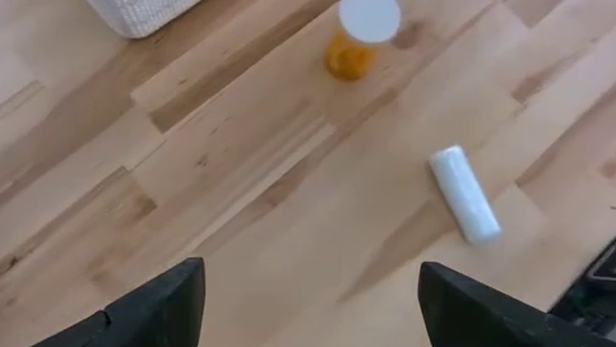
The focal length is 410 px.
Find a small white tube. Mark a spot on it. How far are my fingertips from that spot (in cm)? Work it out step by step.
Where the fingertips would meet: pixel (318, 282), depth ≈ 11.0 cm
Small white tube: pixel (461, 188), depth ≈ 32.9 cm
Forward = object depth - fingertip depth = 32.9 - 11.0 = 21.9 cm
Right of the fingertips ≈ 13.4 cm
Down from the fingertips ≈ -3.7 cm
Straight-line distance = sqrt(forward^2 + right^2 + down^2) = sqrt(21.9^2 + 13.4^2 + (-3.7)^2) = 25.9 cm
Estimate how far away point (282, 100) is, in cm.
34.7
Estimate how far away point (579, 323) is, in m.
0.321
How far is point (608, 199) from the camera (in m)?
0.362
